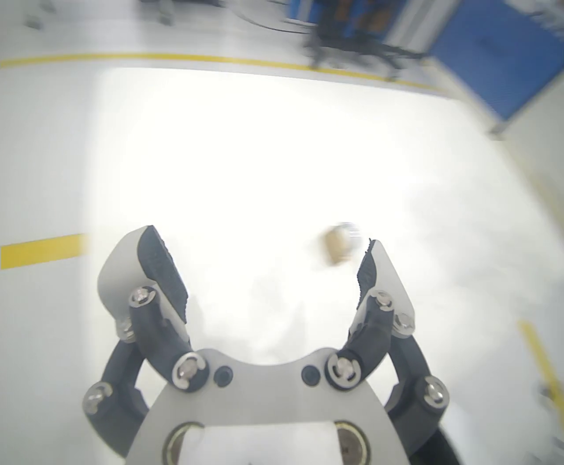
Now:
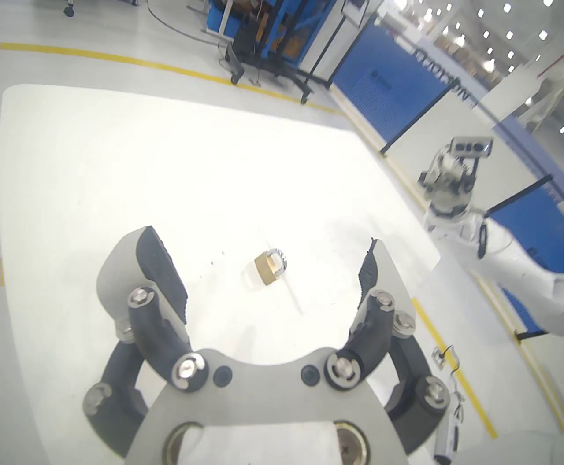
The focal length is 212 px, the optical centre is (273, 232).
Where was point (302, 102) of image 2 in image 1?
[390, 80]
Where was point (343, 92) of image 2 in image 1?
[445, 64]
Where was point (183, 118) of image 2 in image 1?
[256, 90]
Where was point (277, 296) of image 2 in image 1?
[346, 281]
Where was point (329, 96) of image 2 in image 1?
[424, 70]
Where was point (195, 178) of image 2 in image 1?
[265, 147]
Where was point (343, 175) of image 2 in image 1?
[443, 149]
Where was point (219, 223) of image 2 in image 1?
[285, 194]
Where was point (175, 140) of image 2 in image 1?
[247, 111]
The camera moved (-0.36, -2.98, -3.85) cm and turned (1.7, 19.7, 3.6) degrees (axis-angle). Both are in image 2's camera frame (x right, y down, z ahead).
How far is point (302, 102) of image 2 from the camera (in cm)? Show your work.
Same point in image 1: (390, 80)
Lens distortion: too large to triangulate
Estimated depth ≈ 253.7 cm
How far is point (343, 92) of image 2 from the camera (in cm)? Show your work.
Same point in image 1: (445, 64)
Lens distortion: too large to triangulate
Estimated depth ≈ 324.4 cm
